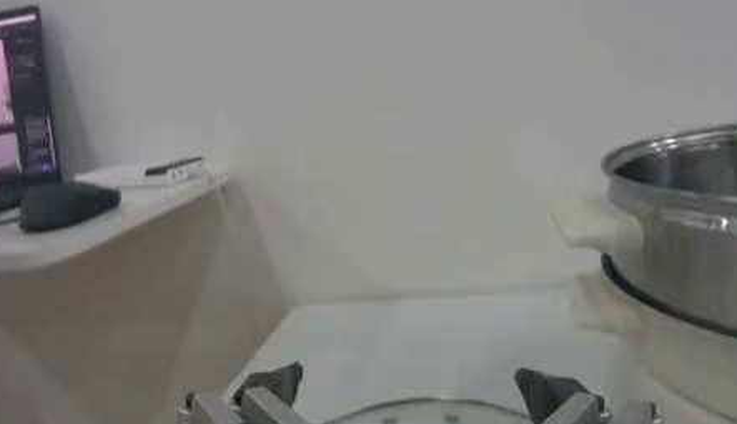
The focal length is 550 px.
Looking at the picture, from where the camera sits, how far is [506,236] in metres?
0.72

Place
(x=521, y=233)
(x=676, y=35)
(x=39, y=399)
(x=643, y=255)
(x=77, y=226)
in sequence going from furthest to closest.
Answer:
(x=39, y=399)
(x=521, y=233)
(x=676, y=35)
(x=77, y=226)
(x=643, y=255)

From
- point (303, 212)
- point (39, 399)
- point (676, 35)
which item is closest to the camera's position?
point (676, 35)

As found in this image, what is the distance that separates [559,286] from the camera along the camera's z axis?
70.7 centimetres

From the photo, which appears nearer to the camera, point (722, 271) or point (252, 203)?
point (722, 271)

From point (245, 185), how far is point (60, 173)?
263 mm

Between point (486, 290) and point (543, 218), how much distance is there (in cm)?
12.3

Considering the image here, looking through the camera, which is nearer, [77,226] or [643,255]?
[643,255]

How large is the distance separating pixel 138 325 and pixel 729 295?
2.733 feet

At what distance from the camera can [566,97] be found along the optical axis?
659mm

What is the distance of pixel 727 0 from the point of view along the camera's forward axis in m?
0.59

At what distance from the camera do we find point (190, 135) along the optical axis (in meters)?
0.78

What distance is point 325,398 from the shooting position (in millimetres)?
554

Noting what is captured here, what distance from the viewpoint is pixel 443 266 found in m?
0.75

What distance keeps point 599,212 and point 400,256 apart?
41.8 cm

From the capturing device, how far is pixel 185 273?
33.06 inches

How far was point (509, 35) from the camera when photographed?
2.154 feet

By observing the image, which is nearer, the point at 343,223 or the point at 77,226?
the point at 77,226

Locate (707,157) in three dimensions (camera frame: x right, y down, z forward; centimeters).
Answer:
(28.8, -4.7, 45.4)

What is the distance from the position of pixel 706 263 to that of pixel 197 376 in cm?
78.8

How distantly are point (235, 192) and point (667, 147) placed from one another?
0.56 meters

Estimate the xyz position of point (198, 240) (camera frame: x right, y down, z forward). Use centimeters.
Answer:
(-25.1, 4.3, 82.1)

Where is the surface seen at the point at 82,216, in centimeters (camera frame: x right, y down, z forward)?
(-28.3, 0.6, 55.1)
